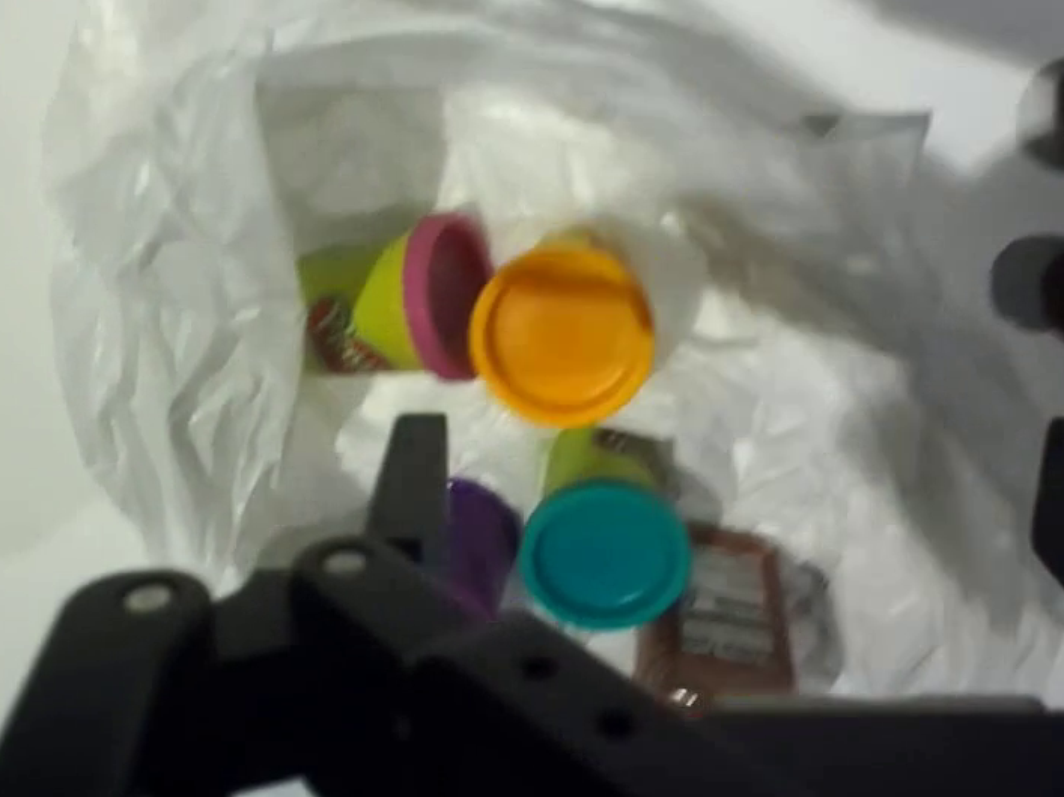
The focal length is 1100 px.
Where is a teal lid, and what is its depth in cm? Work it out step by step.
Location: (604, 546)
Edge pixels: (519, 554), (691, 554)
Apparent size = 691 − 519 = 172 px
Physical size ≈ 5.1 cm
Distance from the camera = focal length × physical size ÷ apparent size = 1100 × 5.1 ÷ 172 = 32.6 cm
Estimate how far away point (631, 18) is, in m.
0.33
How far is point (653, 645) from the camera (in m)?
0.33
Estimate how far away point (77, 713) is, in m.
0.09
